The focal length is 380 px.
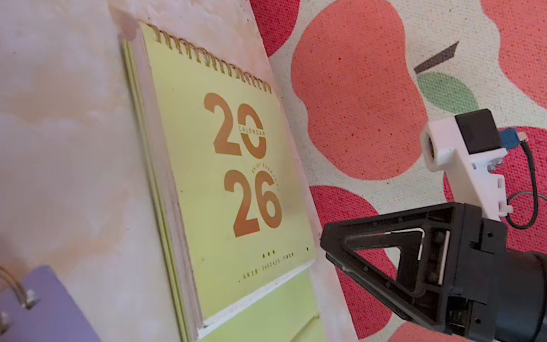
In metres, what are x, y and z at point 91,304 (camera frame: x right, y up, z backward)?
(-0.065, -0.044, -0.136)

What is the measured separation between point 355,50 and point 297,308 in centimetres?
26.6

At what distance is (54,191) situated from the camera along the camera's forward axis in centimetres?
13.6

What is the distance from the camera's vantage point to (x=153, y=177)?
0.585ft

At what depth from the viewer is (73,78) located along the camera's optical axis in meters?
0.156

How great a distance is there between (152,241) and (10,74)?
0.265 ft

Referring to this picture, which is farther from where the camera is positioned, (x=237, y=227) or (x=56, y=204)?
(x=237, y=227)

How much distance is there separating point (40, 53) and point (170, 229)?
8.2cm

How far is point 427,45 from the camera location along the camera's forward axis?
0.385 metres

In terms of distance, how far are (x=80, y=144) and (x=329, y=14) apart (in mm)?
334

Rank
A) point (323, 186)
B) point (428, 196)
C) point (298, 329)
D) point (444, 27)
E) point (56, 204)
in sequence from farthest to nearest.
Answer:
1. point (323, 186)
2. point (428, 196)
3. point (444, 27)
4. point (298, 329)
5. point (56, 204)

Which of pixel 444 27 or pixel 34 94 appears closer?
pixel 34 94

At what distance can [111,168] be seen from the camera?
0.161 meters

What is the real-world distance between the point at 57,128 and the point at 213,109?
0.095 m

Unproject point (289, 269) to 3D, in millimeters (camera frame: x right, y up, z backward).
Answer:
(11, -62, -255)

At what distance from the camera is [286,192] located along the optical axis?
0.284 metres

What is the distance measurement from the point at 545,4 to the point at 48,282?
0.427 meters

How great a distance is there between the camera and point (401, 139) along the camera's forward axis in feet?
1.344

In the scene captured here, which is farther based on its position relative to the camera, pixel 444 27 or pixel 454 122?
pixel 444 27

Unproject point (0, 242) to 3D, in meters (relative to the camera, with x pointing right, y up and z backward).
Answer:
(-0.082, -0.020, -0.116)

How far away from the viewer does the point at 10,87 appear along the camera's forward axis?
0.131 m

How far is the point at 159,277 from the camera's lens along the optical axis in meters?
0.169

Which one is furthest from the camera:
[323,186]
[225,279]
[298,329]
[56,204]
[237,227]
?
[323,186]
